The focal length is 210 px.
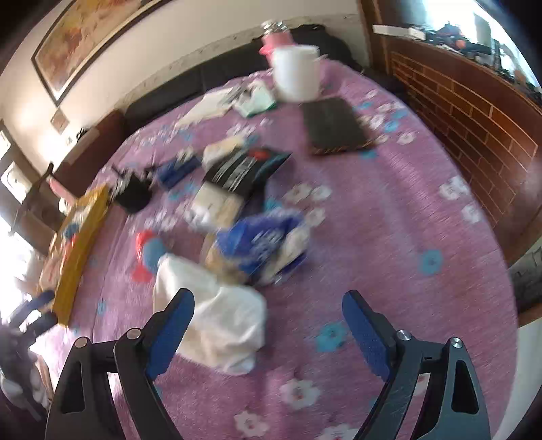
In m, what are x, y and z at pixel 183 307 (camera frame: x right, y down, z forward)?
(-0.043, 0.037, 0.095)

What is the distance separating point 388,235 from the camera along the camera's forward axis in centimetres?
15.2

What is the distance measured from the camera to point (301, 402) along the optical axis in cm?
10.4

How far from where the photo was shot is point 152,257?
0.191m

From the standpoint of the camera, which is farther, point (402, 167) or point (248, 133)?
point (248, 133)

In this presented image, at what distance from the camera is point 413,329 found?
0.107m

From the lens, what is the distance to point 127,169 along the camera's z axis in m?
0.286

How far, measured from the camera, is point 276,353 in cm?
13.0

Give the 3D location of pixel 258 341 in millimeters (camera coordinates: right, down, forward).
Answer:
(-6, 70, 122)

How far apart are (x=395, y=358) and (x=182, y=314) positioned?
0.318 feet

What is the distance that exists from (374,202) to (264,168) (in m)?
0.114

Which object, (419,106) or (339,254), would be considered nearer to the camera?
(339,254)

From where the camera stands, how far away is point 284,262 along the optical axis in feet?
0.503

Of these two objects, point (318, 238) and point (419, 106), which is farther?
point (419, 106)

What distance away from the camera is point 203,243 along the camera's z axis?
0.209m

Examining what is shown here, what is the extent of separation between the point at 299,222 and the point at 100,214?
16.07 inches

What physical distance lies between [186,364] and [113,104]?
2339mm

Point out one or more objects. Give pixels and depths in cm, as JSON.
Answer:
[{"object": "blue printed packet", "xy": [261, 244], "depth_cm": 15.3}, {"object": "white folded cloth", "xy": [217, 325], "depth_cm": 12.8}]
